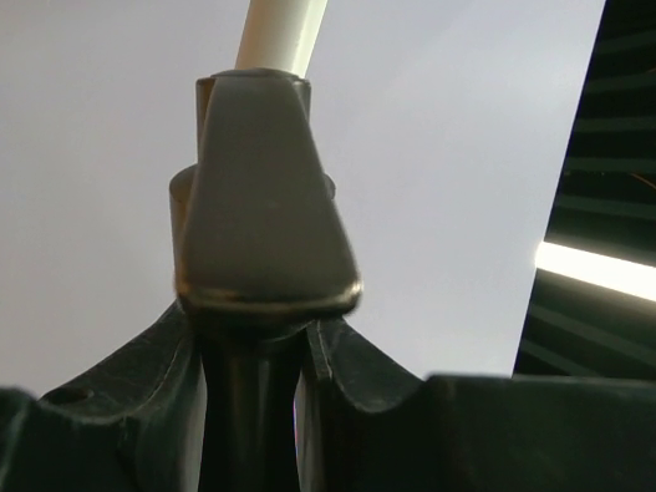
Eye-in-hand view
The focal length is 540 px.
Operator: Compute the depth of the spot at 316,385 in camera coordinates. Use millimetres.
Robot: Around 79 millimetres.
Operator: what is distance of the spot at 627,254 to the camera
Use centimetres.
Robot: Around 217.1 centimetres.
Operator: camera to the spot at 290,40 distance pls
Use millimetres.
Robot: Around 176 millimetres.
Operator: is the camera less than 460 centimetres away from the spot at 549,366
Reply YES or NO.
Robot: YES.
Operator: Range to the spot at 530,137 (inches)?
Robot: Around 30.3 inches.
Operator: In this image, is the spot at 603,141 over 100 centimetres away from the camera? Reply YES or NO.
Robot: YES.
